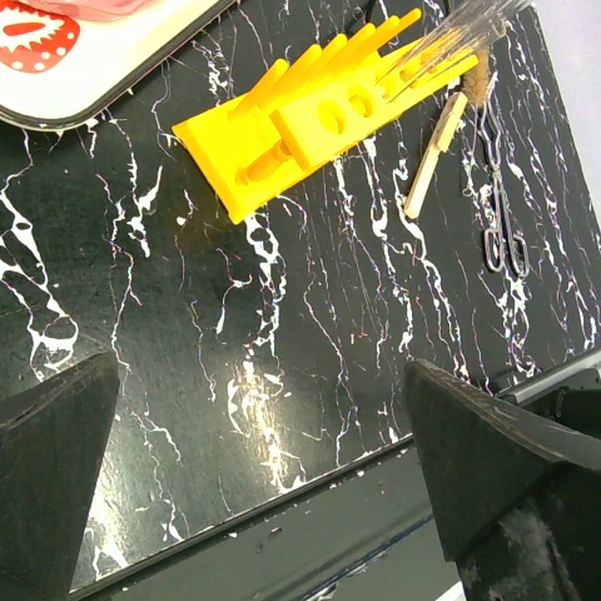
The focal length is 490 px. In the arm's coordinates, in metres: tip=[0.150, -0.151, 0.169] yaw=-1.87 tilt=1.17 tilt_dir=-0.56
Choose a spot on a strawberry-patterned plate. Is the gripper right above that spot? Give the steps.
Strawberry-patterned plate: at (40, 69)
Spot straight below the gripper: (114, 390)
Error right in the image ≈ -0.063 m
Error up in the image ≈ 0.186 m
Image right, in the arm's axes = (cos(yaw), sin(yaw)) = (cos(-1.87), sin(-1.87)) = (-0.295, -0.956)
Image up, in the arm's axes = (-sin(yaw), cos(yaw)) = (0.956, -0.295)
Move = error right × image right + error up × image up = -0.063 × (-0.295, -0.956) + 0.186 × (0.956, -0.295) = (0.196, 0.005) m
Goal = tip + move = (0.150, -0.151) + (0.196, 0.005) = (0.346, -0.146) m
Distance to move = √(0.196² + 0.005²) = 0.196 m
Lined up (within 0.02 m)? 0.196 ≥ 0.02, so no
